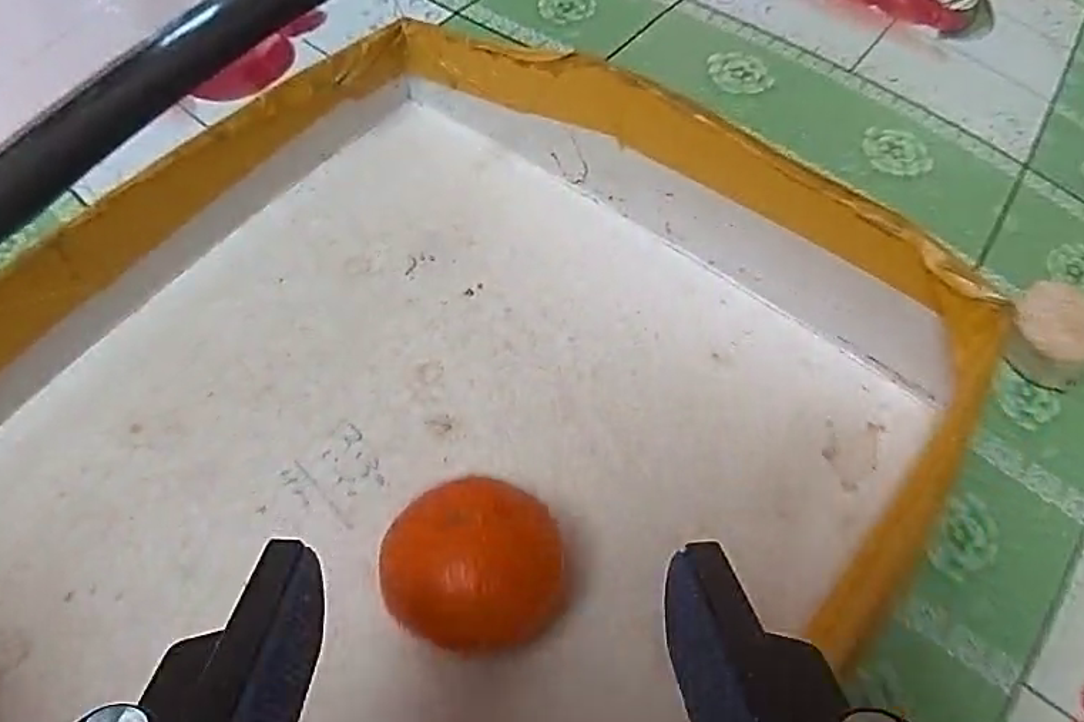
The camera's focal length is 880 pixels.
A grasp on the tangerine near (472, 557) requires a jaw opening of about 0.034 m.
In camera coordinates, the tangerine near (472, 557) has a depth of 0.153 m.
